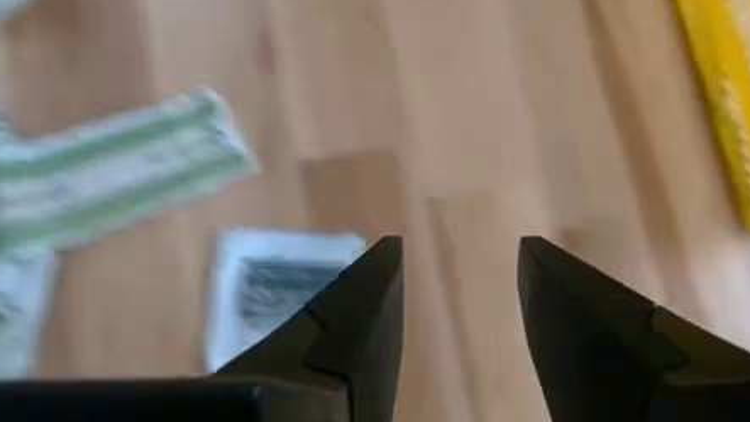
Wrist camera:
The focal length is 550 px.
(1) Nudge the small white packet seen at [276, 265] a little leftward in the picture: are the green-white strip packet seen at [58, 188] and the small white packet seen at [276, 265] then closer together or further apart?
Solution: Closer together.
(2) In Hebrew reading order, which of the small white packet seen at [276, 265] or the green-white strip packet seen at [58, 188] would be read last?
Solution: The green-white strip packet.
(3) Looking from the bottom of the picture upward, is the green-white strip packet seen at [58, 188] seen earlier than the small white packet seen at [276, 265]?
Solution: No.
